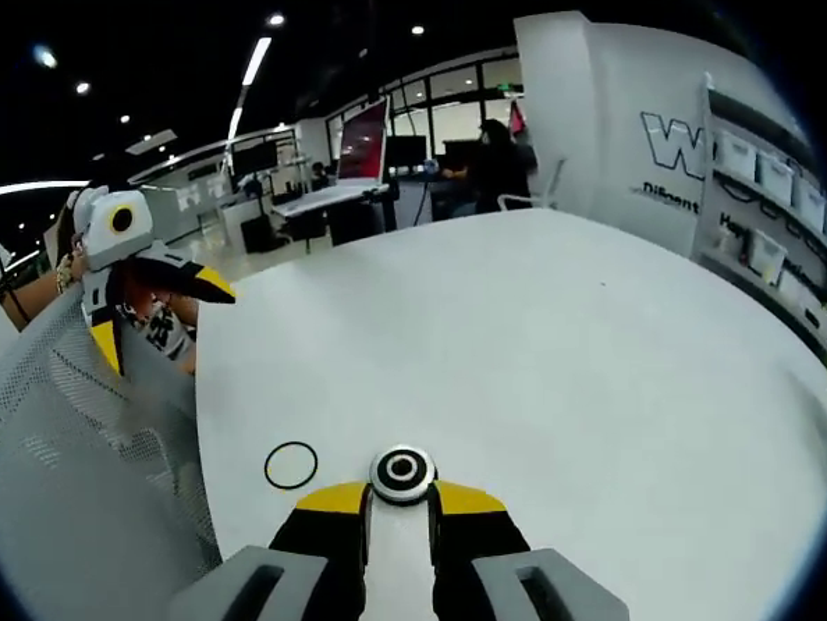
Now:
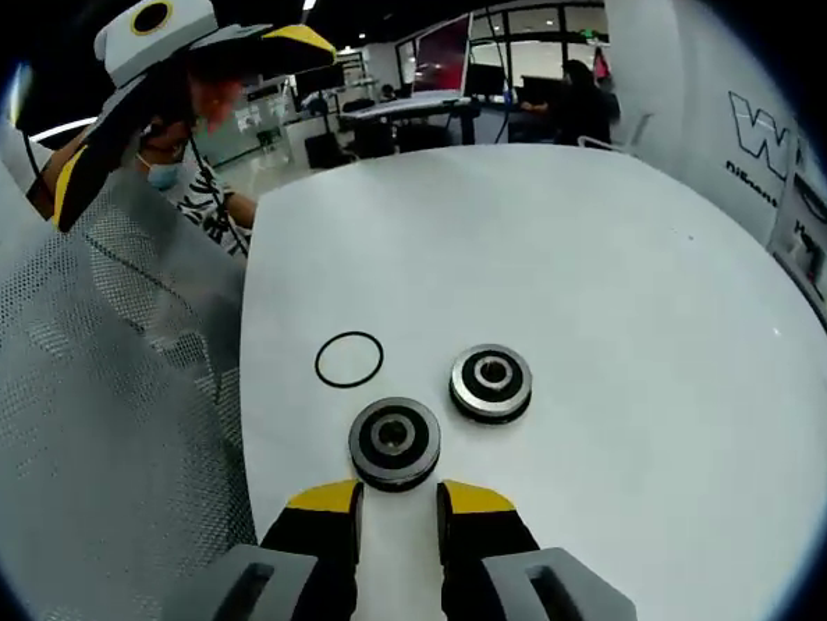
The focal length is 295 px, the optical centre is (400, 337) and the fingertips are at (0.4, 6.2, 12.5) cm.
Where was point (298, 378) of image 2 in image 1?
[252, 482]
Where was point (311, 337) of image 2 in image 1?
[258, 446]
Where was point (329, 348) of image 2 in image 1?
[274, 457]
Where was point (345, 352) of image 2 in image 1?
[287, 460]
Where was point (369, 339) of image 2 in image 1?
[305, 447]
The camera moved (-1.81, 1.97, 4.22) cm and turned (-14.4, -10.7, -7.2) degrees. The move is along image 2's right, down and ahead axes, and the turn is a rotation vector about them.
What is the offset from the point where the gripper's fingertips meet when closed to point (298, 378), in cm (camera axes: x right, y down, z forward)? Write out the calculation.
Match in image 1: (252, 482)
Lens distortion: too large to triangulate
Depth by eye ~ 17.7 cm
Right of the camera ~ -6.4 cm
Down from the camera ~ 2.6 cm
Offset = (right, down, depth) - fingertips = (-6.4, 2.6, 17.7) - (0.4, 6.2, 12.5) = (-6.8, -3.6, 5.2) cm
If I closed now, would that point be between the fingertips? no
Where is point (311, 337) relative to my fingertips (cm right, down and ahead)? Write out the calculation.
Match in image 1: (258, 446)
Lens distortion: too large to triangulate
Depth by eye ~ 19.9 cm
Right of the camera ~ -6.2 cm
Down from the camera ~ 0.0 cm
Offset = (right, down, depth) - fingertips = (-6.2, 0.0, 19.9) - (0.4, 6.2, 12.5) = (-6.6, -6.2, 7.4) cm
If I closed now, would that point be between the fingertips? no
